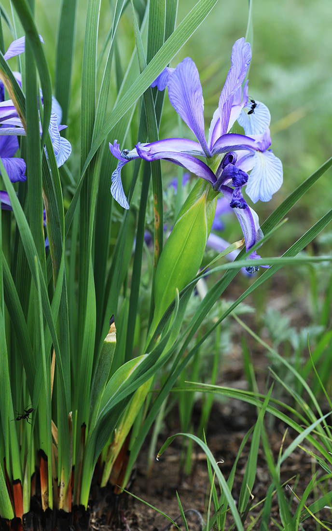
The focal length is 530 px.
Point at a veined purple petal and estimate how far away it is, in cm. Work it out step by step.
Position in the image: (188, 99)
Edges: (180, 62), (206, 156)
Apparent size = sqrt((206 - 180)^2 + (156 - 62)^2) = 98 px
Actual size: about 3.8 cm
Distance = focal length * actual size / apparent size = 530 * 3.8 / 98 = 20.6 cm
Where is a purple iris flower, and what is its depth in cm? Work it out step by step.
Position in the image: (219, 141)
Edges: (176, 66), (254, 269)
Apparent size = sqrt((254 - 176)^2 + (269 - 66)^2) = 217 px
Actual size: about 8.5 cm
Distance = focal length * actual size / apparent size = 530 * 8.5 / 217 = 20.8 cm
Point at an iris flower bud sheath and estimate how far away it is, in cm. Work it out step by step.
Position in the image: (184, 247)
Edges: (150, 336), (209, 184)
Apparent size = sqrt((209 - 150)^2 + (336 - 184)^2) = 163 px
Actual size: about 6.7 cm
Distance = focal length * actual size / apparent size = 530 * 6.7 / 163 = 21.8 cm
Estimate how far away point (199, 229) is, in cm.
21.6
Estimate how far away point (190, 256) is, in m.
0.22
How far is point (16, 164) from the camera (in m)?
0.22
